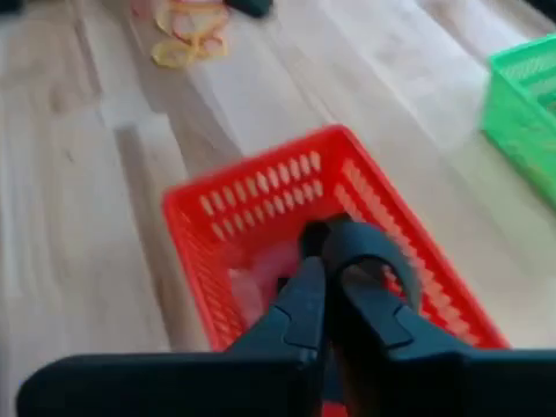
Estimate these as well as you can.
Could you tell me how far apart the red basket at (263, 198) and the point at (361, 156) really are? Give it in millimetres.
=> roughly 65 millimetres
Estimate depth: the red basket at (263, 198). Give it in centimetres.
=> roughly 23.3 centimetres
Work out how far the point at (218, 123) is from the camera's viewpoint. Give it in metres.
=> roughly 0.303 metres
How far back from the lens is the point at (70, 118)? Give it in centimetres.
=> roughly 31.6 centimetres
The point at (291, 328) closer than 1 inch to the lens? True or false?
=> false
